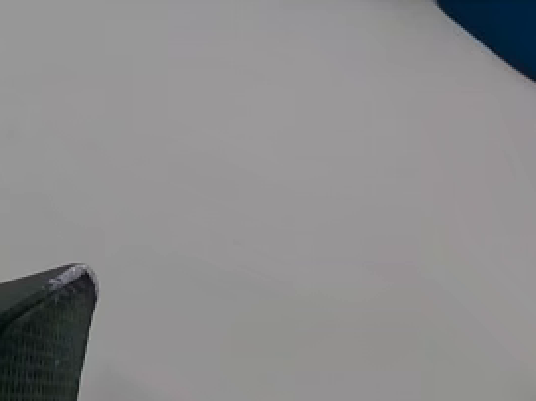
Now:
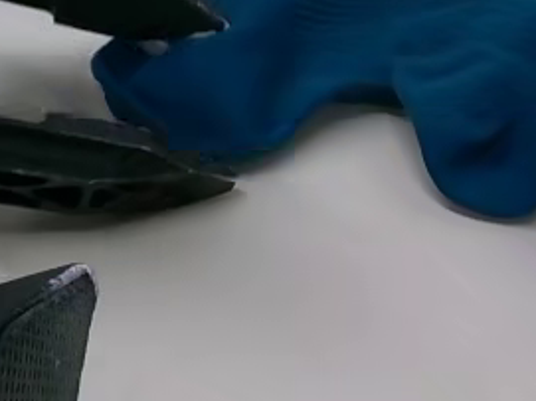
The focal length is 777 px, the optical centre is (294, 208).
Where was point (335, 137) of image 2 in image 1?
out of view
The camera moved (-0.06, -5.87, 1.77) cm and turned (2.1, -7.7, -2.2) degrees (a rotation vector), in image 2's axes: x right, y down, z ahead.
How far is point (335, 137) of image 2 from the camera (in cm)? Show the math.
Same point in image 1: out of view, so can't triangulate
Depth ≈ 23.1 cm
